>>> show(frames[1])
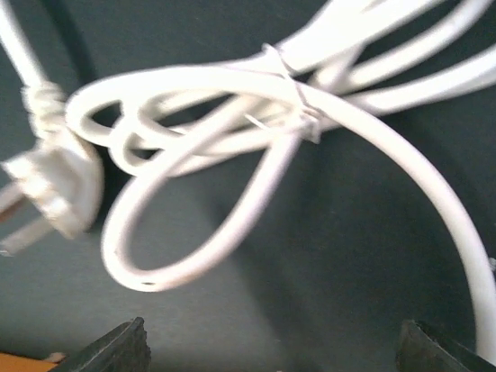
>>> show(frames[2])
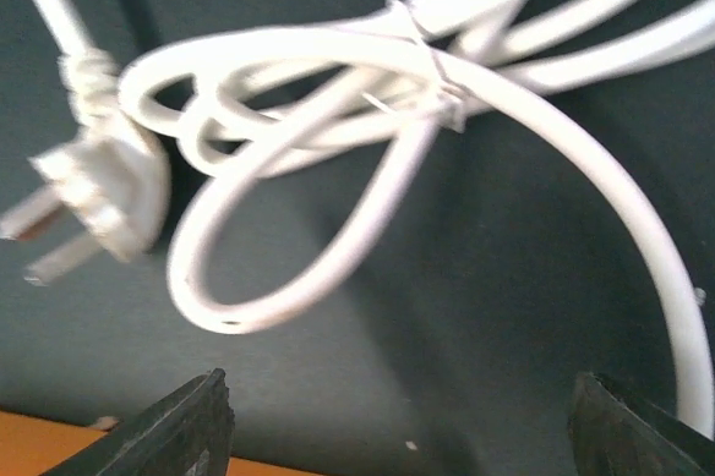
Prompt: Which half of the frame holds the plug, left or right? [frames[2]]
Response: Left

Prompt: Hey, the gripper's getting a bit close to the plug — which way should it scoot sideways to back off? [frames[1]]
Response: Right

